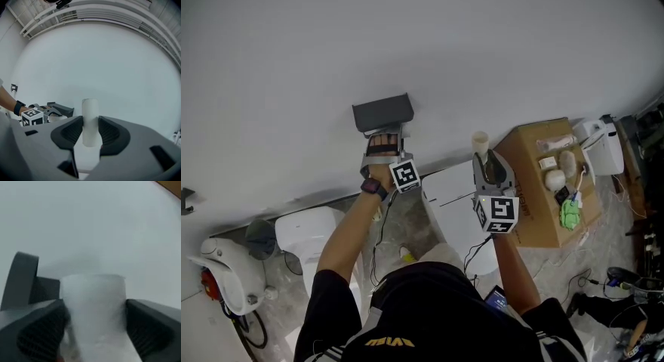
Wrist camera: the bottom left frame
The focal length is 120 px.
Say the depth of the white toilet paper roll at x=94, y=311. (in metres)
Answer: approximately 0.089 metres
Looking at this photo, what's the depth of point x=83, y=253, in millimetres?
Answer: approximately 219 millimetres
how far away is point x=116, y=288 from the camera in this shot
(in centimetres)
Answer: approximately 9.3 centimetres
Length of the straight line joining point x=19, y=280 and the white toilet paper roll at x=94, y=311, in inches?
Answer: approximately 2.4 inches
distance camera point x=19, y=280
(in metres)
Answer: approximately 0.089 metres
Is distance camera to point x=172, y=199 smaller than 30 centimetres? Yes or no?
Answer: no
